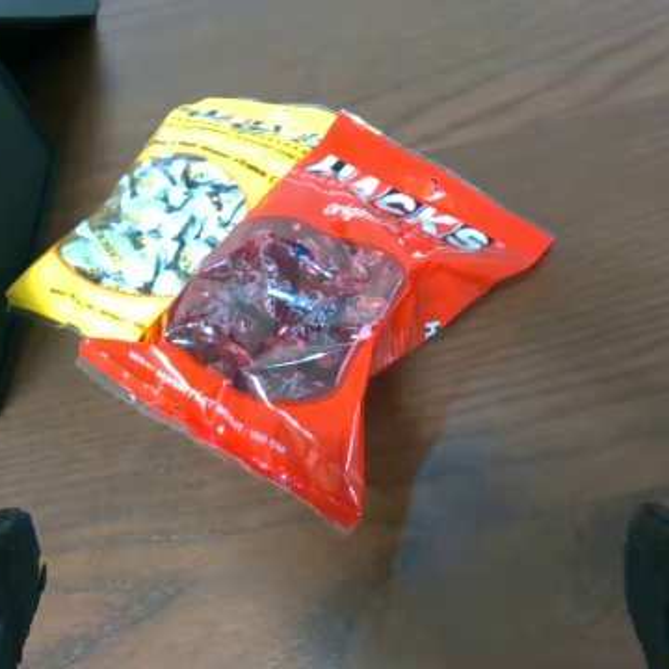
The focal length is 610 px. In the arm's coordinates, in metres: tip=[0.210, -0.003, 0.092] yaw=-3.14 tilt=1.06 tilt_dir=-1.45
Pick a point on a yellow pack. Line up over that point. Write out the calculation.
Yellow pack: at (225, 147)
Going straight down, the gripper lands at: (391, 650)
Error right in the image ≈ -0.063 m
Error up in the image ≈ 0.210 m
Image right, in the arm's axes = (cos(yaw), sin(yaw)) = (cos(-3.14), sin(-3.14)) = (-1.000, -0.002)
Image up, in the arm's axes = (-sin(yaw), cos(yaw)) = (0.002, -1.000)
Move = error right × image right + error up × image up = -0.063 × (-1.000, -0.002) + 0.210 × (0.002, -1.000) = (0.063, -0.210) m
Target = tip + move = (0.210, -0.003) + (0.063, -0.210) = (0.273, -0.213) m
Distance to move = √(0.063² + (-0.210)²) = 0.219 m
Lined up already (within 0.02 m)? 0.219 ≥ 0.02, so no
